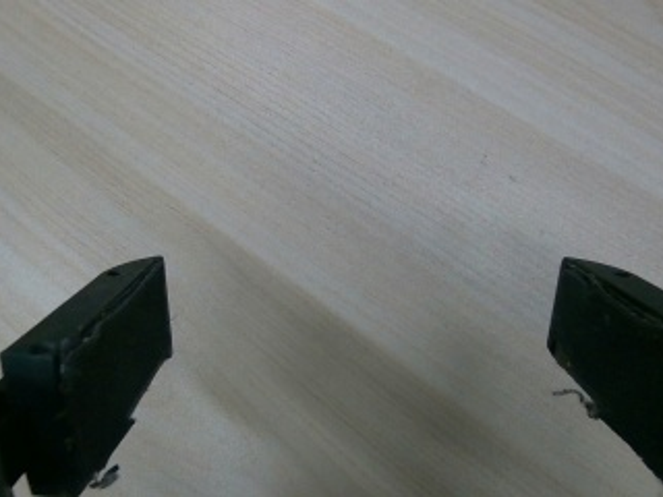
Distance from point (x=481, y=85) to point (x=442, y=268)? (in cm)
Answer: about 6.0 cm
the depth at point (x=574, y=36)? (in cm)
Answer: about 14.4 cm
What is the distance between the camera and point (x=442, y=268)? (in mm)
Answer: about 130 mm
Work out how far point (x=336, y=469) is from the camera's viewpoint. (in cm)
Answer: about 12.0 cm
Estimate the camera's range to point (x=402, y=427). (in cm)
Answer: about 12.1 cm
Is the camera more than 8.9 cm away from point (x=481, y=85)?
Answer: yes
